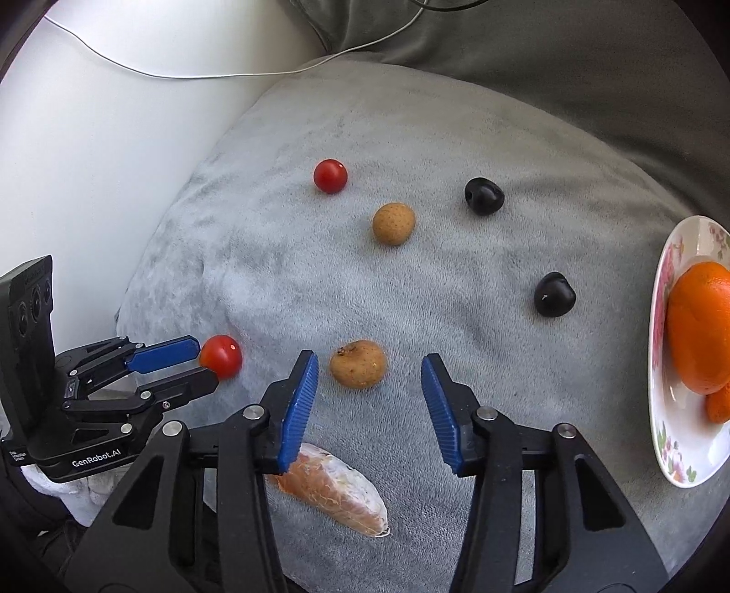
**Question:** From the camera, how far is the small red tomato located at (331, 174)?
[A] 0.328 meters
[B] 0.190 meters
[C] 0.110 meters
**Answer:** B

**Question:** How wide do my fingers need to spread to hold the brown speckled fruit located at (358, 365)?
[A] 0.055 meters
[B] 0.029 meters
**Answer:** B

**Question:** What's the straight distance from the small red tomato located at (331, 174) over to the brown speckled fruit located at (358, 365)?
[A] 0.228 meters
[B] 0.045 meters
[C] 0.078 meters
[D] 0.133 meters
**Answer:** D

